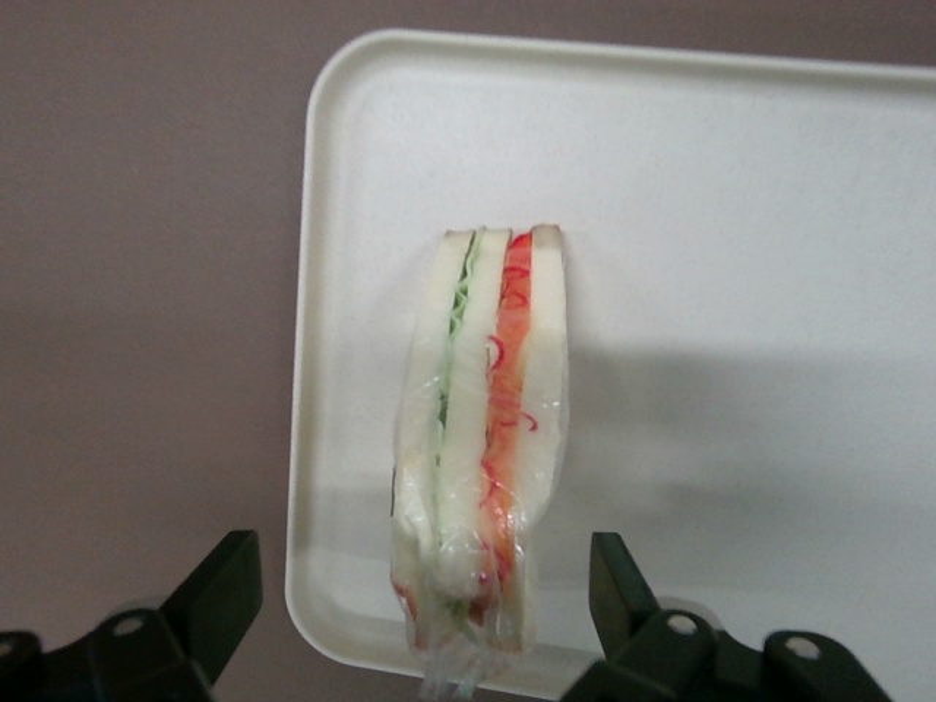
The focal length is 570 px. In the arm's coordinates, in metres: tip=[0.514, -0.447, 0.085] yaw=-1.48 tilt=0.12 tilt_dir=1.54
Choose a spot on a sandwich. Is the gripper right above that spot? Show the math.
Sandwich: at (481, 439)
Where the gripper would land: (429, 540)
Offset right in the image: about 0.014 m
Offset up in the image: about 0.027 m
Image right, in the arm's axes = (cos(yaw), sin(yaw)) = (cos(-1.48), sin(-1.48)) = (0.091, -0.996)
Image up, in the arm's axes = (-sin(yaw), cos(yaw)) = (0.996, 0.091)
Move = offset right * image right + offset up * image up = 0.014 * (0.091, -0.996) + 0.027 * (0.996, 0.091) = (0.028, -0.011) m
Target = tip + move = (0.514, -0.447) + (0.028, -0.011) = (0.542, -0.458) m
Distance to move = sqrt(0.028^2 + (-0.011)^2) = 0.030 m
Lined up (within 0.02 m)? 0.030 >= 0.02, so no
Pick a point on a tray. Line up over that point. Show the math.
Tray: at (731, 220)
Where the gripper would land: (429, 540)
Offset right in the image: about 0.103 m
Offset up in the image: about 0.095 m
Image right, in the arm's axes = (cos(yaw), sin(yaw)) = (cos(-1.48), sin(-1.48)) = (0.091, -0.996)
Image up, in the arm's axes = (-sin(yaw), cos(yaw)) = (0.996, 0.091)
Move = offset right * image right + offset up * image up = 0.103 * (0.091, -0.996) + 0.095 * (0.996, 0.091) = (0.104, -0.094) m
Target = tip + move = (0.514, -0.447) + (0.104, -0.094) = (0.618, -0.541) m
Distance to move = sqrt(0.104^2 + (-0.094)^2) = 0.140 m
Lined up to begin with (within 0.02 m)? 0.140 >= 0.02, so no
